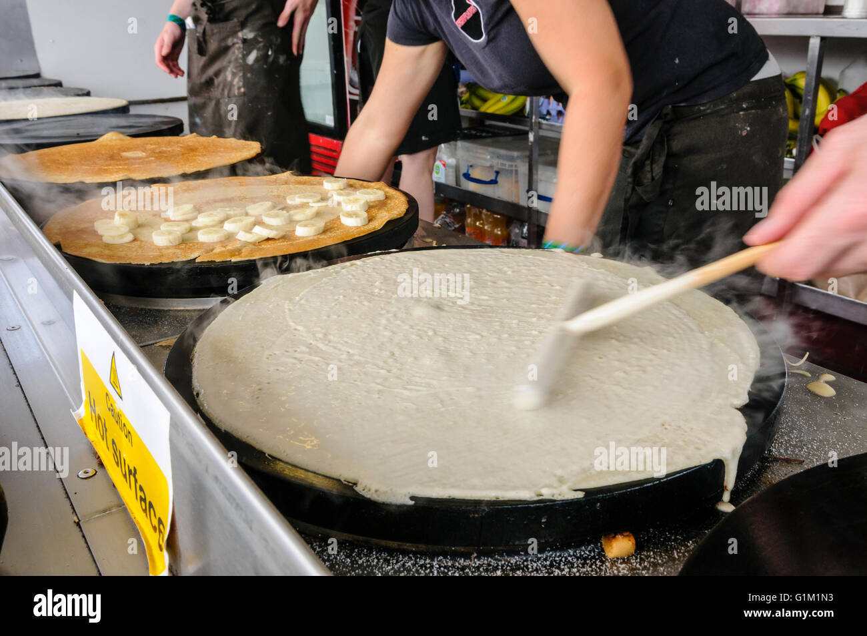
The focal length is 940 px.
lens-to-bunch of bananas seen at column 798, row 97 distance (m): 1.594
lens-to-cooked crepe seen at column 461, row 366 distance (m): 0.676
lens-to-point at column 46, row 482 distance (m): 0.647
